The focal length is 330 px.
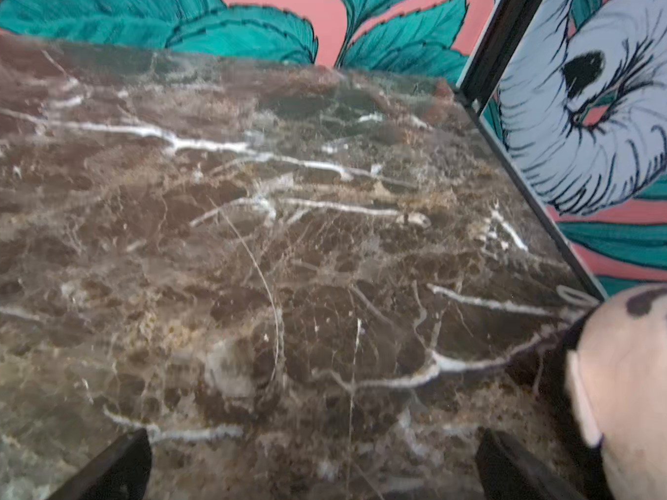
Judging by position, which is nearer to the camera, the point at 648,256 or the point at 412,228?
the point at 412,228

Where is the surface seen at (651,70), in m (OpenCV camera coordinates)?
(0.244, -0.130, 0.278)

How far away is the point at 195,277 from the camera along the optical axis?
7.23 inches

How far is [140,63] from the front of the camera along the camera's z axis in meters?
0.31

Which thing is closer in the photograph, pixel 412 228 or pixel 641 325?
pixel 641 325

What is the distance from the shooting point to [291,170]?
0.26 meters

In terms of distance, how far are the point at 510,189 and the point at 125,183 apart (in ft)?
0.99

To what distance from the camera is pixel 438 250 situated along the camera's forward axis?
0.770ft

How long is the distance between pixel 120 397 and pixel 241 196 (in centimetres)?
13.4

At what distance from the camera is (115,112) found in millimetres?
258

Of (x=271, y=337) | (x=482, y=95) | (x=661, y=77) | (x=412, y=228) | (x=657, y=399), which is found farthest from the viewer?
(x=482, y=95)

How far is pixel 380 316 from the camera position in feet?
0.63

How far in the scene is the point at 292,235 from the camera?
21.6 cm

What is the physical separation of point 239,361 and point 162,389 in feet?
0.12

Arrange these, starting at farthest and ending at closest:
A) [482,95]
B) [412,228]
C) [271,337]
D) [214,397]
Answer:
[482,95], [412,228], [271,337], [214,397]

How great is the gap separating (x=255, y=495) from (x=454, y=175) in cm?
26.1

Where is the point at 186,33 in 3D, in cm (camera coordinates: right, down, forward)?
(-16.2, -22.2, 36.0)

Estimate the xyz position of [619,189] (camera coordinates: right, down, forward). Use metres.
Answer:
(0.238, -0.047, 0.296)

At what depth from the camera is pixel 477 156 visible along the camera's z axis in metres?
0.32

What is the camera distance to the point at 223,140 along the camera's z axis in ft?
0.86

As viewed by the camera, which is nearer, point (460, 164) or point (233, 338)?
point (233, 338)

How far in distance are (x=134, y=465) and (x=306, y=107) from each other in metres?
0.29

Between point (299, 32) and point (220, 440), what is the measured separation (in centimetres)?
39.1
